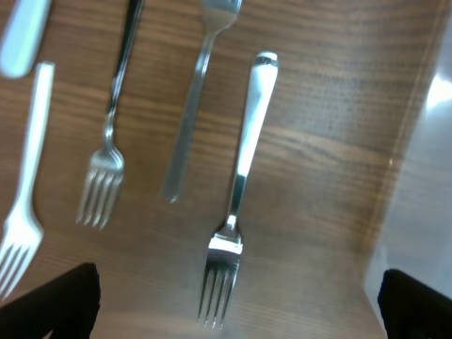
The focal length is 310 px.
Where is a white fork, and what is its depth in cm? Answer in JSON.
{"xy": [24, 232], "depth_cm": 23.1}
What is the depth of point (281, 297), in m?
0.232
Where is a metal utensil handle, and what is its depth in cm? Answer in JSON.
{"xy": [264, 72], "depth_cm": 20.6}
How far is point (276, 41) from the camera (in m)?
0.203
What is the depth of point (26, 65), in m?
0.209
